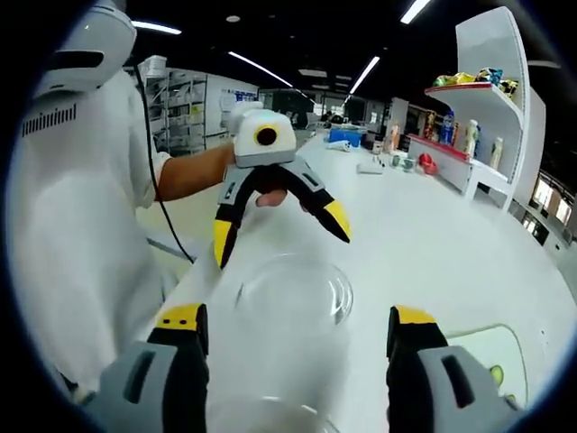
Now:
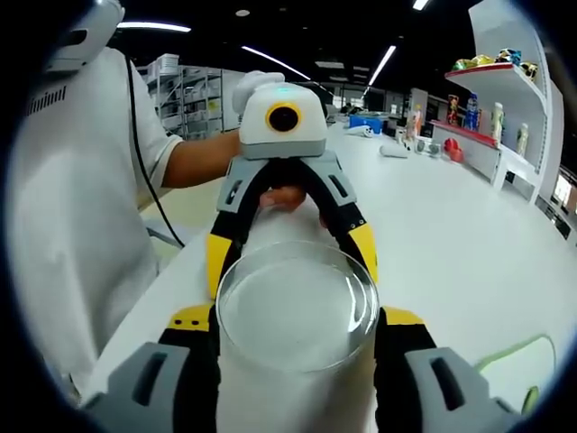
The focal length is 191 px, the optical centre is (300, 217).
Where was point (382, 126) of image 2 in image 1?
[361, 139]
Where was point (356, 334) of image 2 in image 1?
[337, 316]
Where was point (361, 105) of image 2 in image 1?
[341, 113]
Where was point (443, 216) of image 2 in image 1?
[408, 228]
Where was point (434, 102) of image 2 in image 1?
[414, 111]
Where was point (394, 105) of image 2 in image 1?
[374, 113]
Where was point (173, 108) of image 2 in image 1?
[157, 112]
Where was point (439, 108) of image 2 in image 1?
[419, 118]
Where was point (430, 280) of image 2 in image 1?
[392, 278]
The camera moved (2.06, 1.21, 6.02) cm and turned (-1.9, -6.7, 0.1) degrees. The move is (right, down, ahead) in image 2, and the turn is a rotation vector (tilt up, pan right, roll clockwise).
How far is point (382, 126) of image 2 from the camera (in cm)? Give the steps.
Same point in image 1: (361, 139)
Lens distortion: too large to triangulate
Depth by eye ≈ 101.1 cm
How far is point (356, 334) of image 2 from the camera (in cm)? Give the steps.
Same point in image 1: (337, 316)
Lens distortion: too large to triangulate
Depth by eye ≈ 9.9 cm
